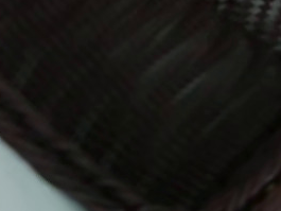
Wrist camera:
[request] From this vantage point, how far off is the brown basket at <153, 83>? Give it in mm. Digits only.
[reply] 362
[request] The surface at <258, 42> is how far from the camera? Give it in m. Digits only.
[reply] 0.39
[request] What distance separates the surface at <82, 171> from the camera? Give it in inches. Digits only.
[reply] 10
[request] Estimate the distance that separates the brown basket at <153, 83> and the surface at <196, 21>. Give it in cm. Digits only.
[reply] 5
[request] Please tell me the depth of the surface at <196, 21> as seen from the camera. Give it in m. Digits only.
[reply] 0.39
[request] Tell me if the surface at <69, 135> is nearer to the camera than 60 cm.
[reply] Yes.
